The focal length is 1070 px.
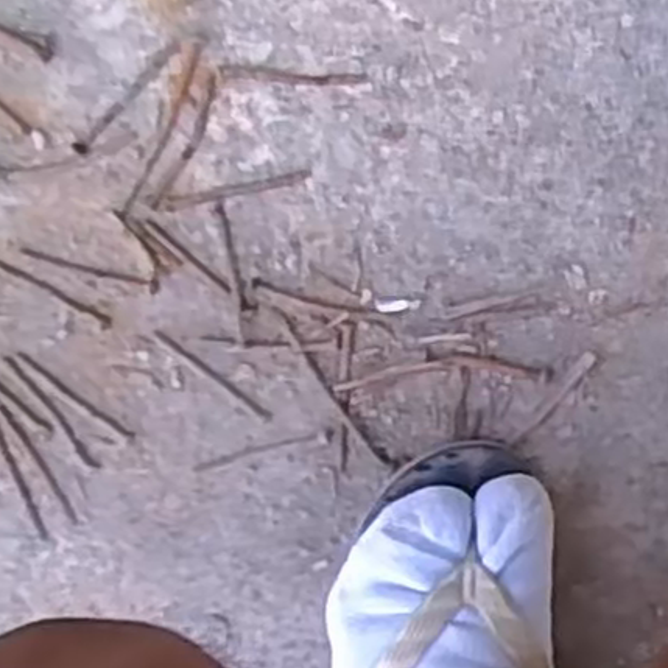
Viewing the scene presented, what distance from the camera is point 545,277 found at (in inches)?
20.63

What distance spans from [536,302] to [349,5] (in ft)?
0.57

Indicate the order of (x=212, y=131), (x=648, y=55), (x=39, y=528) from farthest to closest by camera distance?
(x=39, y=528) > (x=212, y=131) > (x=648, y=55)

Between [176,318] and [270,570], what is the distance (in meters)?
0.14

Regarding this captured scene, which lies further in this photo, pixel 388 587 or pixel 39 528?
pixel 39 528

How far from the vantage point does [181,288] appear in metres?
0.56

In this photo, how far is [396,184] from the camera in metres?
0.53

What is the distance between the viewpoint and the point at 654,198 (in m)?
0.51

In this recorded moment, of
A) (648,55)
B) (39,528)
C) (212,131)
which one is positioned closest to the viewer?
(648,55)

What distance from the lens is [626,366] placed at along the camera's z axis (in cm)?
52.4

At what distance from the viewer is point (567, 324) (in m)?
0.53

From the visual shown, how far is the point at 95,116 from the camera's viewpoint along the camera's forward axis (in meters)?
0.56

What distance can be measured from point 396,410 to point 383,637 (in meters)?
0.11

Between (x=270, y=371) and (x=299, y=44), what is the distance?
0.543 feet

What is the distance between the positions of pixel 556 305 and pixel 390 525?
0.435 ft

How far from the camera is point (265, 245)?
0.55 m

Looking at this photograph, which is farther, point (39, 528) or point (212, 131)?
point (39, 528)

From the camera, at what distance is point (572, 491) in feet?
1.76

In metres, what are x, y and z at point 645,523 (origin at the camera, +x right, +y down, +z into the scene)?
(0.155, 0.095, 0.533)

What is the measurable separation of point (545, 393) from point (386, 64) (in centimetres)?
18.1

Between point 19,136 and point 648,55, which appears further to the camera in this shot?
point 19,136

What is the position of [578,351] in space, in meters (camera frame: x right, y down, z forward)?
(0.121, 0.009, 0.527)

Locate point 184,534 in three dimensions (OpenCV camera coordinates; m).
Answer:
(-0.075, 0.102, 0.579)
